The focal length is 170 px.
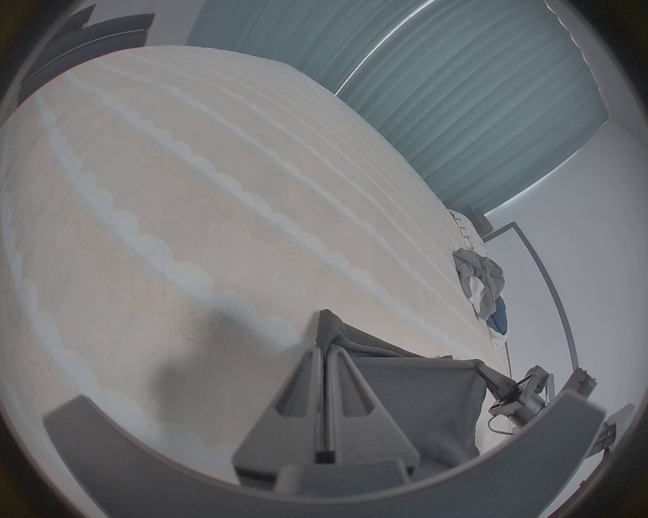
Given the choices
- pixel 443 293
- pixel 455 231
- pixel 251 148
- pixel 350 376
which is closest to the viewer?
pixel 350 376

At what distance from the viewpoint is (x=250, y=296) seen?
10.1 centimetres

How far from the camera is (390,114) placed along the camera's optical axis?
1001 millimetres

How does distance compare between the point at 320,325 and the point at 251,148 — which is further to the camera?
the point at 251,148

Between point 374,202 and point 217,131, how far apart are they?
23.3 centimetres

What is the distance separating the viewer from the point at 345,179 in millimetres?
242

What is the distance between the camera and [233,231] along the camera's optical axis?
0.111 meters

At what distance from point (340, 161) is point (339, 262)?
0.643 feet

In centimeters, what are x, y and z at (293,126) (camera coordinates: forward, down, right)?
(23.4, -20.9, -4.6)

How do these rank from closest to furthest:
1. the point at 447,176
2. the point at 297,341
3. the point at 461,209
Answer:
1. the point at 297,341
2. the point at 447,176
3. the point at 461,209

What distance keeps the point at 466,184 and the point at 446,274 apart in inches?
58.07

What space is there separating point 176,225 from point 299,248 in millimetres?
89

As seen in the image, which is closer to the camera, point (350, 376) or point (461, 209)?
point (350, 376)

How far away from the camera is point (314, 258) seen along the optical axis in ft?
0.469

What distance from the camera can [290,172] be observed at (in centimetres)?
17.5

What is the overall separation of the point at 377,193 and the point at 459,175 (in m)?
1.505

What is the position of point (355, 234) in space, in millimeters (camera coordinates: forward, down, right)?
(193, -27, 37)

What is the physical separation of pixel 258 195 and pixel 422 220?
419 millimetres

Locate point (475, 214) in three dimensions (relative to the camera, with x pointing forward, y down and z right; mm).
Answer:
(1314, -423, 1446)

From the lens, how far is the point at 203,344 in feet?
0.243

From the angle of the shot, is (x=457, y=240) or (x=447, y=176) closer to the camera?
(x=457, y=240)

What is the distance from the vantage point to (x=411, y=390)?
0.128 meters

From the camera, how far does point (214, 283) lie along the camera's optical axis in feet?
0.297
